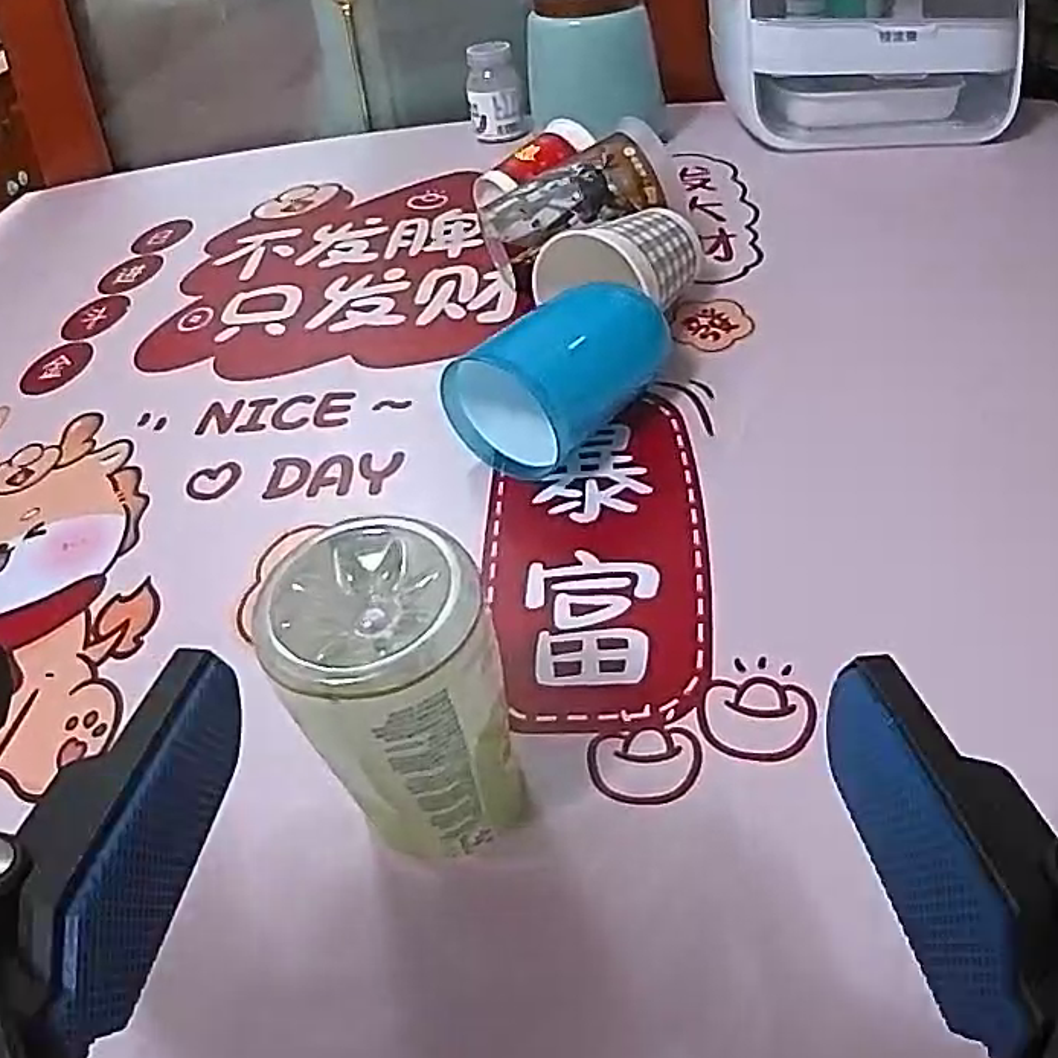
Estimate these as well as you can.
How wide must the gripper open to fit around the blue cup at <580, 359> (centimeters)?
~6.4 centimeters
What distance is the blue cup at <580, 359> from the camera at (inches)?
~16.8 inches
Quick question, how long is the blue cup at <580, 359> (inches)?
~4.4 inches
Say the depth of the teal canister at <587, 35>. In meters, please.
~0.692 meters
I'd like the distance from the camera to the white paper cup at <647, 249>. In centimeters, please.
~49.3 centimeters
